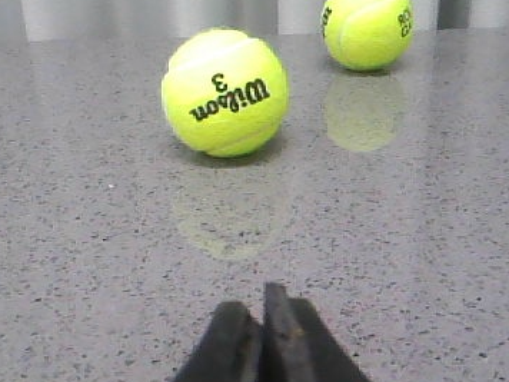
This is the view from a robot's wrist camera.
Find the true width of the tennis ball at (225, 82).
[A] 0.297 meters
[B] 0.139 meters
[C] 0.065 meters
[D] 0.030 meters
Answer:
C
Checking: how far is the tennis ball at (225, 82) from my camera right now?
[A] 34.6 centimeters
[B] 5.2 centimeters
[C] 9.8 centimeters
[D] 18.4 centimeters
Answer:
A
